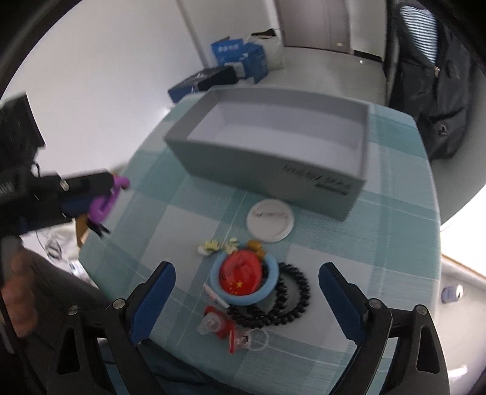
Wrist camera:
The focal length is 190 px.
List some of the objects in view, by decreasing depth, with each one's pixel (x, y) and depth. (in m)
blue cardboard box: [248, 60], 0.955 m
gray box: [308, 150], 0.189 m
white round lid: [269, 220], 0.165 m
red round toy: [240, 273], 0.131 m
black bead bracelet: [256, 317], 0.122 m
light blue ring: [270, 284], 0.118 m

